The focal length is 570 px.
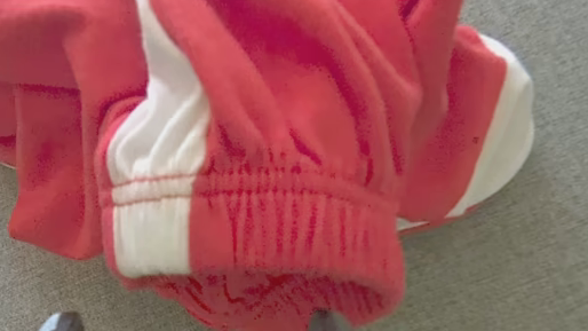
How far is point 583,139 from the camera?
22.2 centimetres

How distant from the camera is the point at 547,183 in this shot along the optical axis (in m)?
0.215

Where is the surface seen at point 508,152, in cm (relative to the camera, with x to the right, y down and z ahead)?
(6.6, -0.3, 19.6)

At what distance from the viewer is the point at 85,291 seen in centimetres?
19.6

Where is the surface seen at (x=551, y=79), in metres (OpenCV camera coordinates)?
(0.092, -0.030, 0.233)

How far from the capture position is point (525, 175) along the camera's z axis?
21.6 cm

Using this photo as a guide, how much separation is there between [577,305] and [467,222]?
42 millimetres

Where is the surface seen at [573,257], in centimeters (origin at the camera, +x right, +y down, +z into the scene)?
(9.1, 3.1, 20.4)

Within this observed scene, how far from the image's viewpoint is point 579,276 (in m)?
0.201

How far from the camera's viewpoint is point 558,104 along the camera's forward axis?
0.228 m

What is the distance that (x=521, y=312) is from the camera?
7.71 inches

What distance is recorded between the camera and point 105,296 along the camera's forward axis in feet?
0.640

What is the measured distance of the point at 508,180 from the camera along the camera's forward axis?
0.202 m
